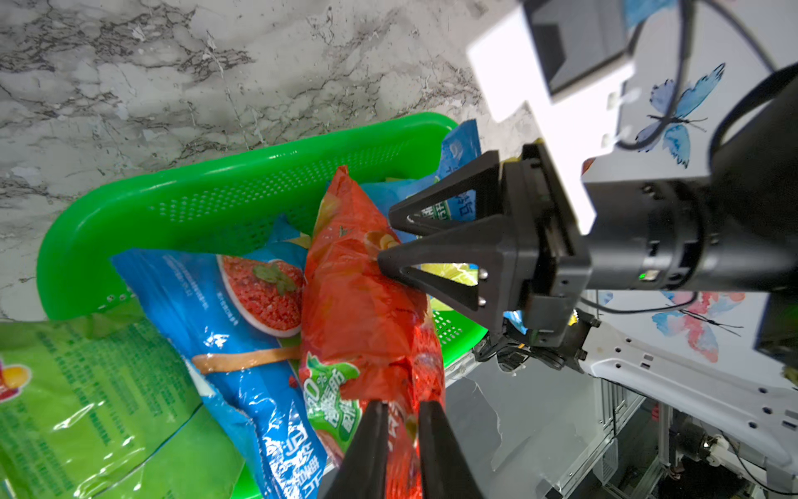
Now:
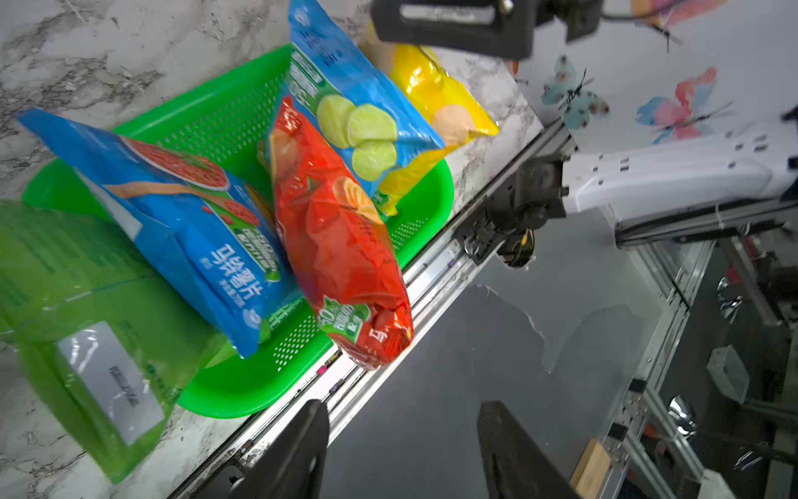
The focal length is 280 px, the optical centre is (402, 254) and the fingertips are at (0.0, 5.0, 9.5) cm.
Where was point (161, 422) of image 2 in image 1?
out of view
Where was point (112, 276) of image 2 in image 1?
[167, 426]
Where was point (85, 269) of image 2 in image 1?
[142, 426]
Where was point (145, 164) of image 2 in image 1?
[243, 324]
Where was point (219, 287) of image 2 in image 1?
[284, 488]
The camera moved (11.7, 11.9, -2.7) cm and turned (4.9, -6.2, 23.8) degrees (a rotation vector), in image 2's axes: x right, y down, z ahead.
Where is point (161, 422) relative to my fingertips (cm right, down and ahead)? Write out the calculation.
Same point in image 1: out of view, so can't triangulate
Depth by eye ~ 16.2 cm
Right of the camera ~ -14.0 cm
Down from the camera ~ 9.1 cm
From the fingertips = (right, down, depth) - fingertips = (-14.0, 9.1, 16.2) - (0.0, 5.0, 9.5) = (-14.0, 4.1, 6.7) cm
Between the fingers? no
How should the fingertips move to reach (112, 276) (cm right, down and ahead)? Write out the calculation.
Same point in image 1: (167, 426)
Lens distortion: small
Without the rotation = (167, 426) rotated by (-4.9, 6.2, -23.8) degrees = (291, 524)
Disparity in y = 524 - 276 = 248 px
Pixels from centre = 524 - 254 = 270 px
Depth = (focal length * move down - pixels from centre * move ahead) / disparity = (280 * 11.9 - 270 * (-2.7)) / 248 = (3332 - (-729)) / 248 = 4061 / 248 = 16.4 cm
Right of the camera = (x - centre x) * depth / focal length = (112 - 402) * 16.4 / 280 = -17.0 cm
Down from the camera = (y - centre y) * depth / focal length = (276 - 254) * 16.4 / 280 = 1.3 cm
From the fingertips = (right, down, depth) - fingertips = (-17.0, 1.3, 16.4) - (0.0, 5.0, 9.5) = (-17.0, -3.7, 6.9) cm
Between the fingers? no
